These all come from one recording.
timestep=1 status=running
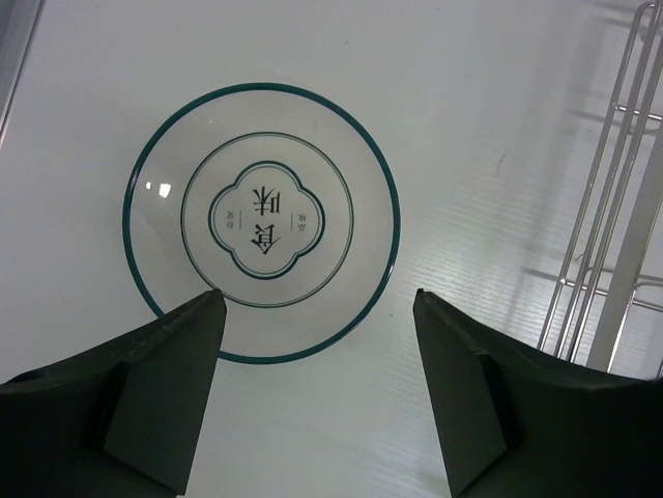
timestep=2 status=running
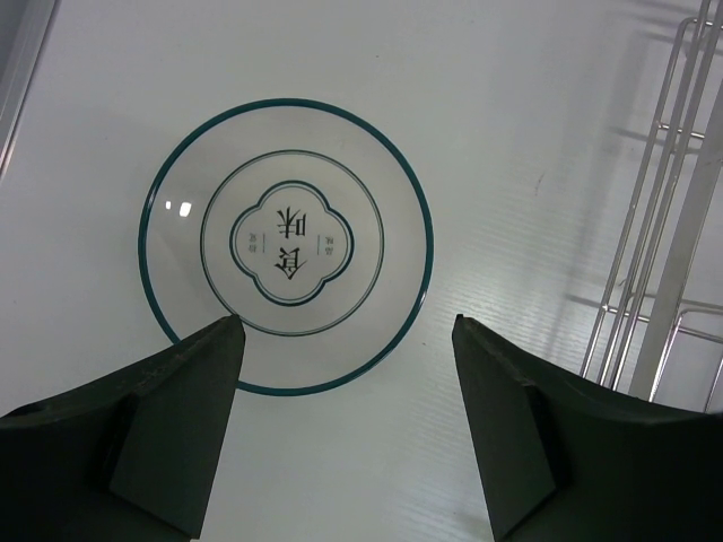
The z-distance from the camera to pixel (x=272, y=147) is 11.3 inches.
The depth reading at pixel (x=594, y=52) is 11.0 inches.
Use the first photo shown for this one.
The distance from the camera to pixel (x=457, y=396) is 4.0 inches.
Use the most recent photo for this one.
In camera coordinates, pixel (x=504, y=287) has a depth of 11.0 inches.
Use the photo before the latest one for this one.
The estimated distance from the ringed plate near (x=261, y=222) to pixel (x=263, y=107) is 3.1 inches.
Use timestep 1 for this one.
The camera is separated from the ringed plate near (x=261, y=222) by 10.9 inches.
